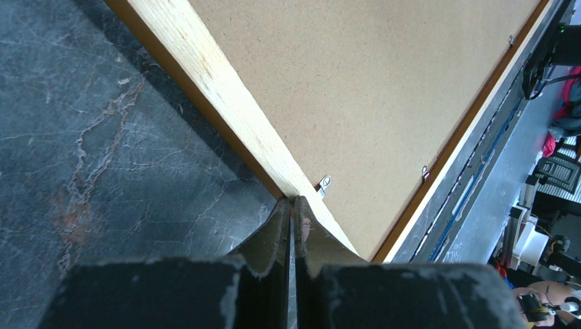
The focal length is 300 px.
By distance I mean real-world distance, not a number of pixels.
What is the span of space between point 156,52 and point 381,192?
0.610 ft

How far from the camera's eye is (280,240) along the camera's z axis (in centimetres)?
9.0

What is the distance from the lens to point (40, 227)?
96 millimetres

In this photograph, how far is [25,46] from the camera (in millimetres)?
81

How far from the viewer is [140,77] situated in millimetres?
102

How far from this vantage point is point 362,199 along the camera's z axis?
0.216 meters

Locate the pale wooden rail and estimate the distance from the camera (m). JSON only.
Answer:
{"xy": [227, 110], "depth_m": 0.107}

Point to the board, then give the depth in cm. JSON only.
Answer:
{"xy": [384, 90], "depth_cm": 19.4}

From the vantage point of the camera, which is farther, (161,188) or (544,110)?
(544,110)

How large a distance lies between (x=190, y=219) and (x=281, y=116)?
0.064 metres

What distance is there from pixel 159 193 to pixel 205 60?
0.057 meters

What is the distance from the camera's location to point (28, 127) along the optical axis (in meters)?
0.086

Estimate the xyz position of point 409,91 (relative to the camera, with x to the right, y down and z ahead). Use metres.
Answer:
(0.084, -0.054, 0.216)

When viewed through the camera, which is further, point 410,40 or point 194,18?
point 410,40

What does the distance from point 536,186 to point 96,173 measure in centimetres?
108.2

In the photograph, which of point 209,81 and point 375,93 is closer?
point 209,81

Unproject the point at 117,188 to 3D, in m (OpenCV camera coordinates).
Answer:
(-0.065, 0.009, 0.108)

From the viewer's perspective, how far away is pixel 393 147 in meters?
0.224

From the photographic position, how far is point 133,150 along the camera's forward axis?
0.108 metres
